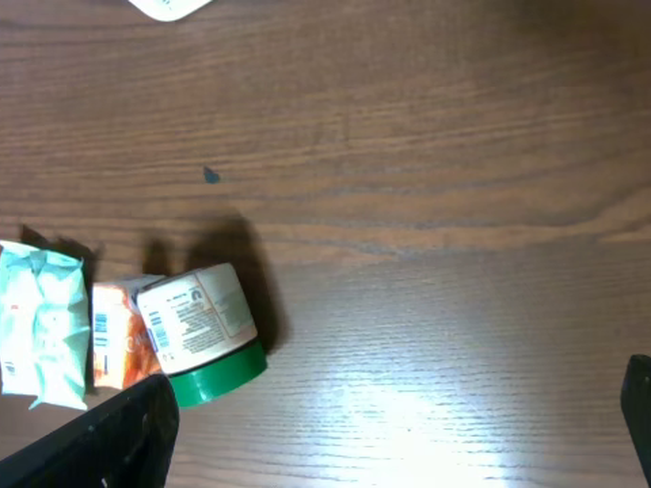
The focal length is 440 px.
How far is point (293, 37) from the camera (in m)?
0.325
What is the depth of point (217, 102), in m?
0.337
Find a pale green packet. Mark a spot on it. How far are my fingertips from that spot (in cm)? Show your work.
Where the fingertips would meet: at (386, 403), depth ≈ 9.5 cm
Pale green packet: at (44, 327), depth ≈ 34.5 cm
Ahead = object depth - fingertip depth = 34.5 - 9.5 = 25.0 cm
Right of the fingertips ≈ -27.2 cm
Down from the fingertips ≈ 3.3 cm
Straight-line distance = √(ahead² + right² + down²) = √(25.0² + (-27.2)² + 3.3²) = 37.1 cm
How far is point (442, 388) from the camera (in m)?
0.322
